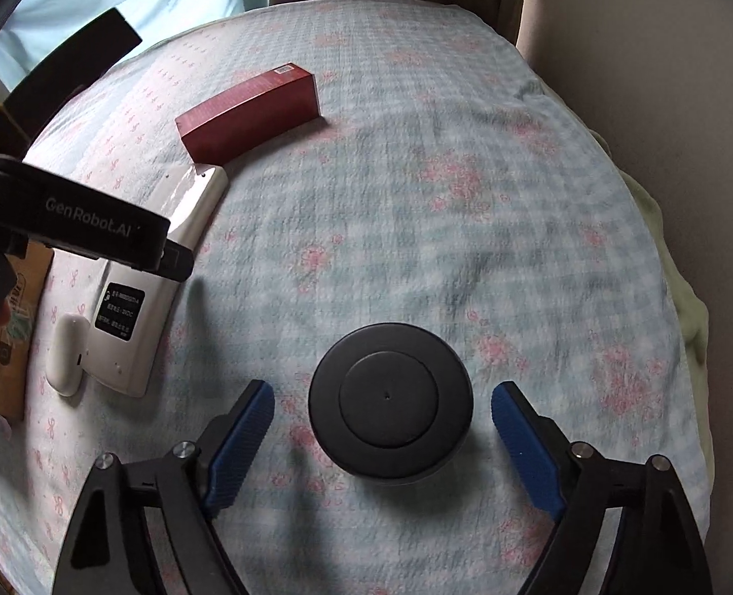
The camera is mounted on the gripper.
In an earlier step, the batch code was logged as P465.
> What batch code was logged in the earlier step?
P465
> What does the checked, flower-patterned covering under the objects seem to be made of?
It seems to be made of woven fabric.
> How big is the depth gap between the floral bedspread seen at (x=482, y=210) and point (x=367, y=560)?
66 millimetres
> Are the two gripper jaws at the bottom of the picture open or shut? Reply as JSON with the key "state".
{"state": "open"}
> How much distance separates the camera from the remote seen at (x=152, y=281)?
139 millimetres
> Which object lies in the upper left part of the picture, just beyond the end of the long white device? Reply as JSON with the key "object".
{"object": "red box"}
